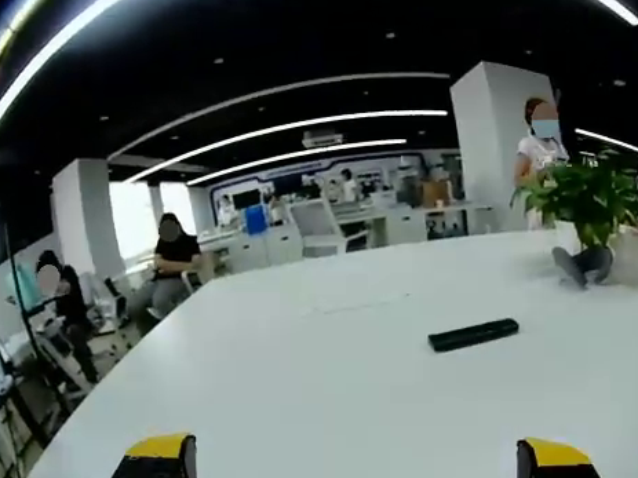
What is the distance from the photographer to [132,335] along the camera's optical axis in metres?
2.294

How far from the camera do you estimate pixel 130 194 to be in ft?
13.231

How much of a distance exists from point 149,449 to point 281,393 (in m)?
0.315

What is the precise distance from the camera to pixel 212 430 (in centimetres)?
29.0

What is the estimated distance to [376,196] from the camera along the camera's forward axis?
11.191 ft

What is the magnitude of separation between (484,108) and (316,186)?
2.945 metres

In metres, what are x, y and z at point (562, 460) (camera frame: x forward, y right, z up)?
(0.046, 0.075, -0.066)

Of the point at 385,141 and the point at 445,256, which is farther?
the point at 385,141

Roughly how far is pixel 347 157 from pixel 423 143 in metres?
1.477

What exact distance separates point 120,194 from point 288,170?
304.1 cm

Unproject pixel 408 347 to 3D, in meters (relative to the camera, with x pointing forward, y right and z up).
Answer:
(0.402, 0.134, -0.163)

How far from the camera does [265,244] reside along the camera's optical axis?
270.0cm

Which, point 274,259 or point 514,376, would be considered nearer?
point 514,376

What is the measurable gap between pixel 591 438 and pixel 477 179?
3.370m

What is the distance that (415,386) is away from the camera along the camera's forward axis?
0.308 meters

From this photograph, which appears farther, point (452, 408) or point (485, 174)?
point (485, 174)

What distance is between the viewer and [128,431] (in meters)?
0.290

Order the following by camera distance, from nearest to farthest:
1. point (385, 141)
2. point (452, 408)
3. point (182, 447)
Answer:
point (182, 447) < point (452, 408) < point (385, 141)

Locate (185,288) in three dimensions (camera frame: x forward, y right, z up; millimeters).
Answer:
(2218, -1118, -360)

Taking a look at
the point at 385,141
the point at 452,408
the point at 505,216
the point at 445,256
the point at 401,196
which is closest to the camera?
the point at 452,408

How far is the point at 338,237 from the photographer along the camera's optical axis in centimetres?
210.3

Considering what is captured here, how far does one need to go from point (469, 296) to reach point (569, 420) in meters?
0.380

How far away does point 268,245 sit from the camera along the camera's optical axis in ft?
8.840
